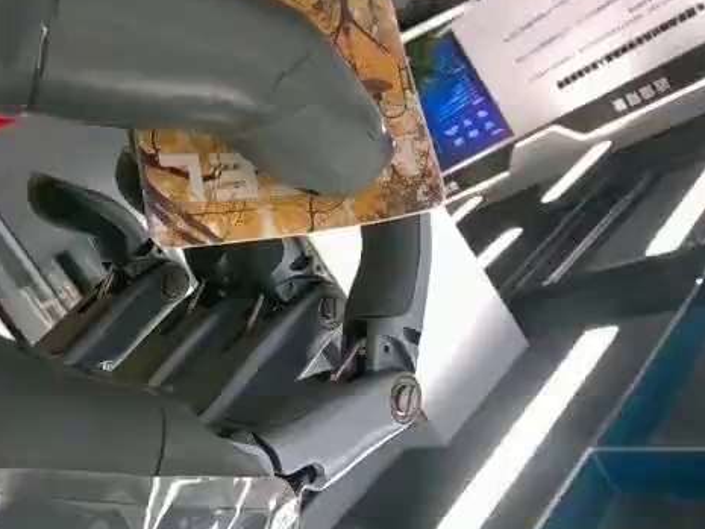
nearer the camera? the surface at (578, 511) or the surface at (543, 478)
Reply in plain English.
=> the surface at (578, 511)
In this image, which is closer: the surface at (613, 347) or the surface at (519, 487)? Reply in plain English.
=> The nearer one is the surface at (519, 487).
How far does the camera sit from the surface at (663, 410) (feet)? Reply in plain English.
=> Roughly 9.8 ft.
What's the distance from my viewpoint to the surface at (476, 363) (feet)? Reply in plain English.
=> Somewhere near 14.5 ft.
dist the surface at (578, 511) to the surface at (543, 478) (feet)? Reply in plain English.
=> It's about 2.4 ft.
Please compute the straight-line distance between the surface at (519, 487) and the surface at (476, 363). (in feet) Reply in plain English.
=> Just about 4.3 ft.
